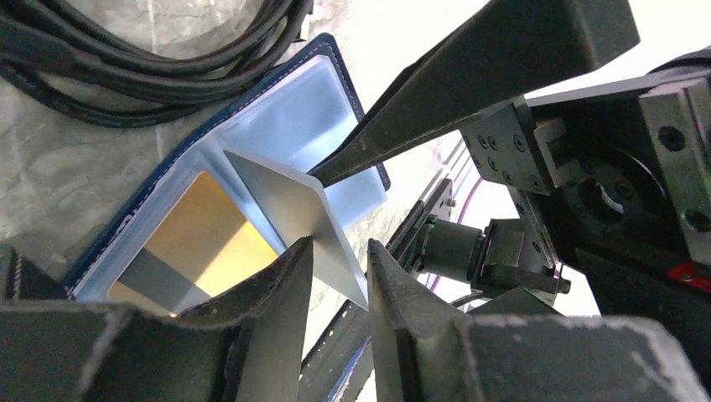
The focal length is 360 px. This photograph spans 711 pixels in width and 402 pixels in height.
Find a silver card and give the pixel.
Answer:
(293,209)

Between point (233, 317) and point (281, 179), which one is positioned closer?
point (233, 317)

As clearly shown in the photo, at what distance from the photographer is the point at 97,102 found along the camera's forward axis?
0.112 metres

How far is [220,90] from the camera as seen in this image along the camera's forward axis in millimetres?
134

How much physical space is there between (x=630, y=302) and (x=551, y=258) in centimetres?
5.0

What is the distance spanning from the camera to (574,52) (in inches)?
2.53

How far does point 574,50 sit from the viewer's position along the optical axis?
2.52 inches

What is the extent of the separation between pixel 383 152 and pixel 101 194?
0.309 ft

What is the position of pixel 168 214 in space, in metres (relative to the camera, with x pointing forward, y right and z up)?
(0.132, -0.068, -0.004)

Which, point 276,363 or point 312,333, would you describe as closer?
point 276,363

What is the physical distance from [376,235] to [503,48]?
0.255 meters

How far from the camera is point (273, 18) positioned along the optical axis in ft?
0.491

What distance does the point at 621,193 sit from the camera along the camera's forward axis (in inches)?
4.28

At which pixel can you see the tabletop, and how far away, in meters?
(50, 177), 0.106 meters

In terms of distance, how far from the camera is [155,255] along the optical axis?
13.0 centimetres

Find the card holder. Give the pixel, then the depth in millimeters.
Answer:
(293,126), 167 millimeters

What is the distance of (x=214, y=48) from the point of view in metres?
0.144

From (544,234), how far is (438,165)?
29.9cm

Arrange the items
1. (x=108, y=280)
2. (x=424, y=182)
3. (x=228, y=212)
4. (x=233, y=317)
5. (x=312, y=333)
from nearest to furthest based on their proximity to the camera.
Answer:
(x=233, y=317) → (x=108, y=280) → (x=228, y=212) → (x=312, y=333) → (x=424, y=182)

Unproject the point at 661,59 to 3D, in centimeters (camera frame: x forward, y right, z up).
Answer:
(44.6, 38.2, 17.9)
